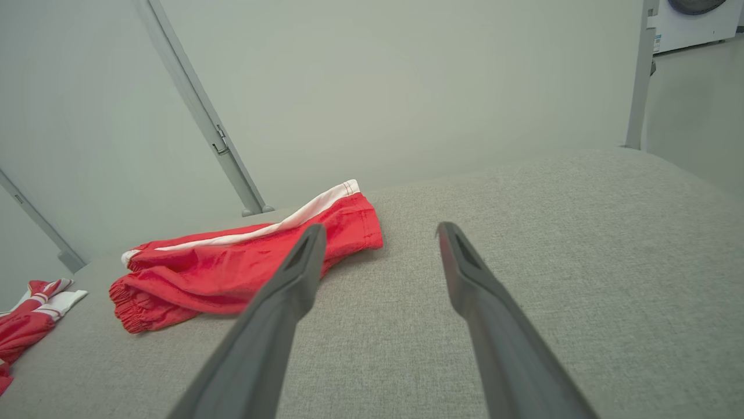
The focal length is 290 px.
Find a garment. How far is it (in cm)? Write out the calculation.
Location: (200, 272)
Opposite edges: (114, 302), (377, 221)
Apparent size = √((377 - 114)² + (302 - 221)²) = 275 px
Real size ≈ 28.1 cm
Distance from the camera = focal length · real size / apparent size = 290 · 28.1 / 275 = 29.6 cm
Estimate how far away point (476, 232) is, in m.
0.28
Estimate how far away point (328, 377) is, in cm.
19.7
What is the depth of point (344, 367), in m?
0.20
